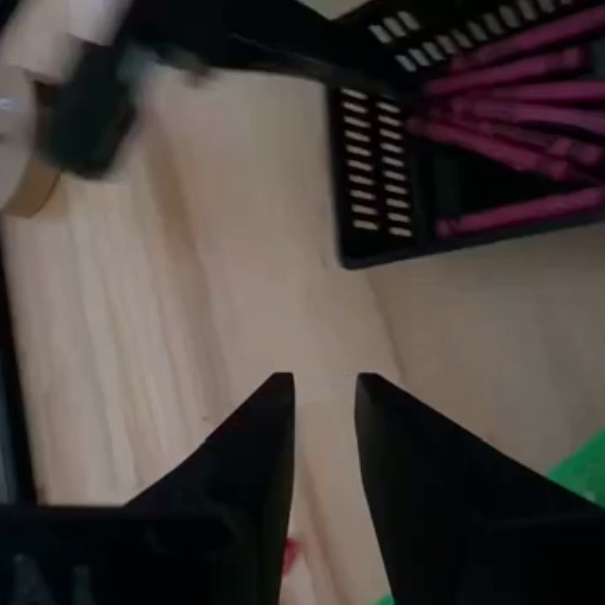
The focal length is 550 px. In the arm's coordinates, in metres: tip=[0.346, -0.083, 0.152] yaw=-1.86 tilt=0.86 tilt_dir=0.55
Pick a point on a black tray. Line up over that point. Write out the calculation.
Black tray: at (420, 181)
Where the gripper would land: (551, 404)
Gap right in the picture ≈ -0.048 m
Gap up in the picture ≈ 0.108 m
Picture right, in the arm's axes = (cos(yaw), sin(yaw)) = (cos(-1.86), sin(-1.86)) = (-0.285, -0.958)
Picture up, in the arm's axes = (-sin(yaw), cos(yaw)) = (0.958, -0.285)
Move = gap right × picture right + gap up × picture up = -0.048 × (-0.285, -0.958) + 0.108 × (0.958, -0.285) = (0.117, 0.015) m
New position = tip + move = (0.346, -0.083) + (0.117, 0.015) = (0.463, -0.068) m
Length of the move = √(0.117² + 0.015²) = 0.118 m
Lined up to begin with (within 0.02 m)? 0.118 ≥ 0.02, so no
